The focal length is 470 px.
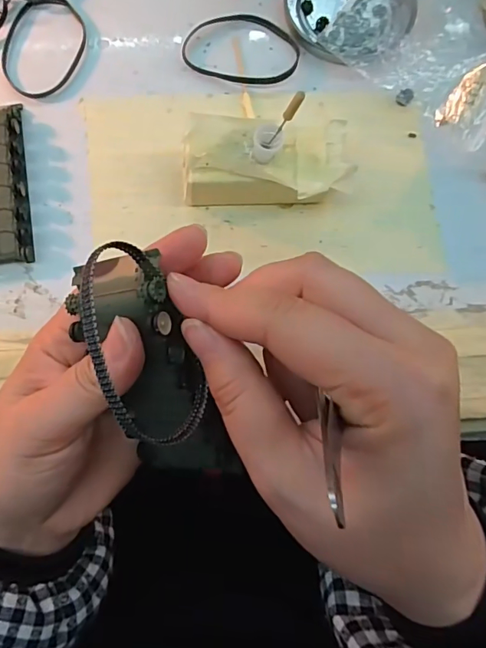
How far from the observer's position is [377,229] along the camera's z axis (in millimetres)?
271

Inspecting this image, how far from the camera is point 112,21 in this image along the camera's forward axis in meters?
0.265

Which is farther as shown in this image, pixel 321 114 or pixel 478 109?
pixel 478 109

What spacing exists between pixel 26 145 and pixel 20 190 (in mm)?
36

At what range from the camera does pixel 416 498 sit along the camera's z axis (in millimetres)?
144

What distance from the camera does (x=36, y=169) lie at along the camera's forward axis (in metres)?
0.249

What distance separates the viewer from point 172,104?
0.265 metres

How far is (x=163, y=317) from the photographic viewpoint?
0.163m

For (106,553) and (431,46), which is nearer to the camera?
(106,553)

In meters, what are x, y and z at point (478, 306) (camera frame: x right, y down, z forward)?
(0.124, -0.012, 0.270)

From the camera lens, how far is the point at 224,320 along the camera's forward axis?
0.152 metres

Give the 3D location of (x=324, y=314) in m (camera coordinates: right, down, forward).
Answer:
(0.023, -0.004, 0.146)

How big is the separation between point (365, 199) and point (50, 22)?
0.220 m

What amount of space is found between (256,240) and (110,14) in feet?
0.562

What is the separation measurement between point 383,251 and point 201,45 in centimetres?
16.5

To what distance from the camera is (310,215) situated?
10.48 inches

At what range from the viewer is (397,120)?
0.911ft

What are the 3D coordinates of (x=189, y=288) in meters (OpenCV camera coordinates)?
(-0.019, -0.013, 0.159)

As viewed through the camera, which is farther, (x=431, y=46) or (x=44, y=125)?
(x=431, y=46)

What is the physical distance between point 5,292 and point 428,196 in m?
0.242

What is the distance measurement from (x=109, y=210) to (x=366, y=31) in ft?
0.632
